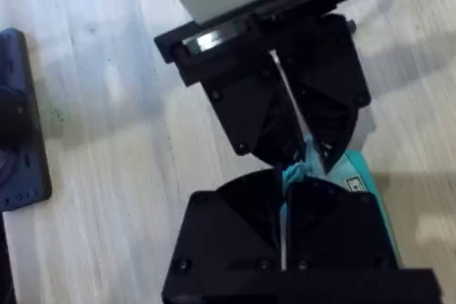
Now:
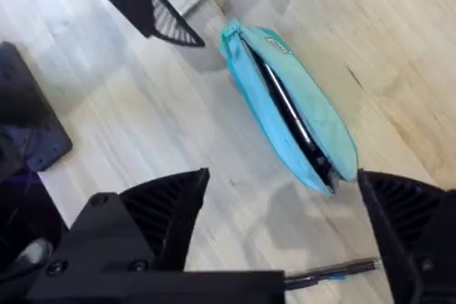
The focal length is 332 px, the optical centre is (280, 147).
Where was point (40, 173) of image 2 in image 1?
[5, 213]
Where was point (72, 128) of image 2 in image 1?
[58, 172]
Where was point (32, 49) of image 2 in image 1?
[42, 50]
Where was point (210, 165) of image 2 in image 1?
hidden
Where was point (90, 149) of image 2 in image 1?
[70, 209]
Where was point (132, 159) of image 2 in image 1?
[116, 246]
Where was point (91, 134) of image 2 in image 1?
[77, 190]
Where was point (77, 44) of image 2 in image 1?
[97, 65]
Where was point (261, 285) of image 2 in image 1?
on the gripper
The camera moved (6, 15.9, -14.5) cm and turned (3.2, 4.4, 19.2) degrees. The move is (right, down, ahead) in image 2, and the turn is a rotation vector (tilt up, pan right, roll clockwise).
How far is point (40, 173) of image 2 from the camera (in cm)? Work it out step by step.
Same point in image 1: (5, 213)
Lens distortion: small
Corrected for the turn = (5, 213) rotated by (-3.2, -4.4, -19.2) degrees = (-2, 337)
Shift in y = 337 - 173 = 164 px
Pixels from centre = 337 - 147 = 190 px
Depth = (focal length * move down - pixels from centre * move ahead) / shift = (332 * 15.9 - 190 * (-14.5)) / 164 = (5278.8 - (-2755)) / 164 = 8033.8 / 164 = 49.0 cm
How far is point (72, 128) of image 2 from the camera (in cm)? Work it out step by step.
Same point in image 1: (58, 172)
Lens distortion: small
Corrected for the turn = (58, 172) rotated by (-3.2, -4.4, -19.2) degrees = (42, 274)
Shift in y = 274 - 128 = 146 px
Pixels from centre = 274 - 147 = 127 px
Depth = (focal length * move down - pixels from centre * move ahead) / shift = (332 * 15.9 - 127 * (-14.5)) / 146 = (5278.8 - (-1841.5)) / 146 = 7120.3 / 146 = 48.8 cm
